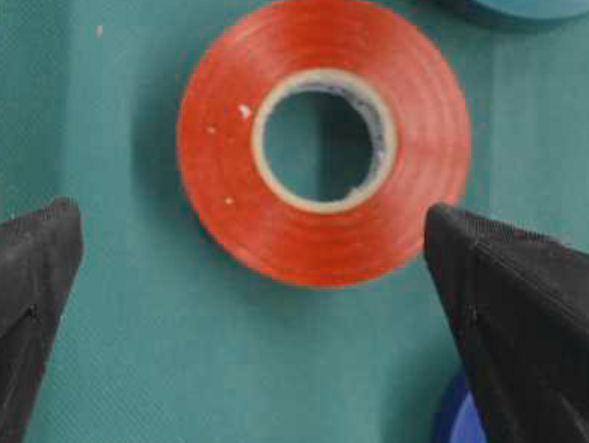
What is the distance between the camera and point <151, 294>, in inches?
about 10.0 inches

What is the distance between the camera and point <98, 103>, in inches?
about 10.0 inches

What is the distance between the camera and point <482, 108>, in inches?
about 10.5 inches

What is the distance between the camera and point <400, 399>, in inches?
about 10.2 inches

